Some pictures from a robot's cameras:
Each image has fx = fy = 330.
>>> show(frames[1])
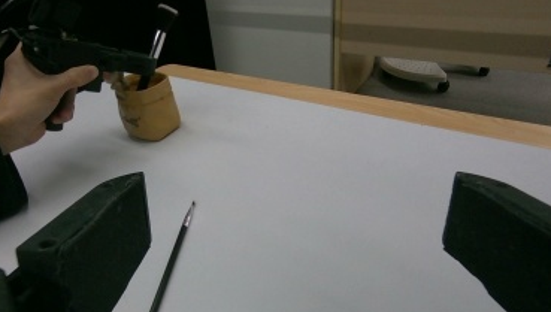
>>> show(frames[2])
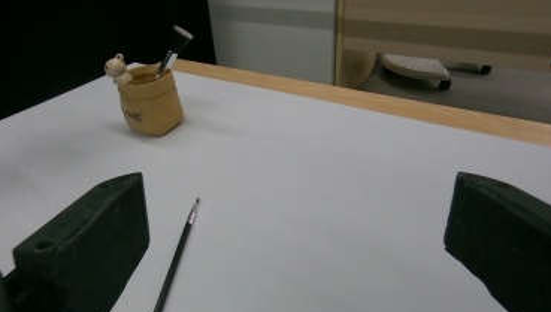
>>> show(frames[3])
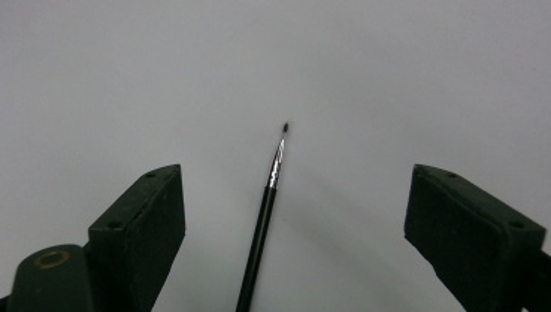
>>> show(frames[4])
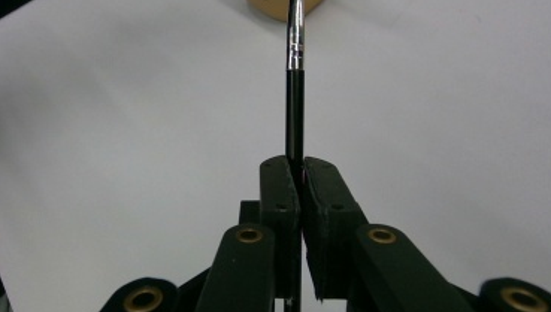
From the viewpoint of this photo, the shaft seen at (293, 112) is 8.5 cm away.
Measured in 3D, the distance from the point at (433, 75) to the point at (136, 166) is 24.0 cm.
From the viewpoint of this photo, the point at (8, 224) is 24.2 cm away.
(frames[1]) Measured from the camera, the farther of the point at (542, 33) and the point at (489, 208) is the point at (542, 33).
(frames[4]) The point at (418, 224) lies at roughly 19.9 cm from the camera.
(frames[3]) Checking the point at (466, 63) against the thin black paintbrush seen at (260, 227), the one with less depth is the thin black paintbrush seen at (260, 227).
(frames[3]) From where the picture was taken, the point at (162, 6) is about 19.4 cm away.
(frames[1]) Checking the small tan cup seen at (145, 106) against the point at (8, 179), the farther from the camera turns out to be the small tan cup seen at (145, 106).
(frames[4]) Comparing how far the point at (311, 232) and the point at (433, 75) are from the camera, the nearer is the point at (311, 232).
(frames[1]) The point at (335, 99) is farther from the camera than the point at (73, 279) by 48.9 cm.
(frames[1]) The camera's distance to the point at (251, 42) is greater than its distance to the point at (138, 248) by 165.3 cm.
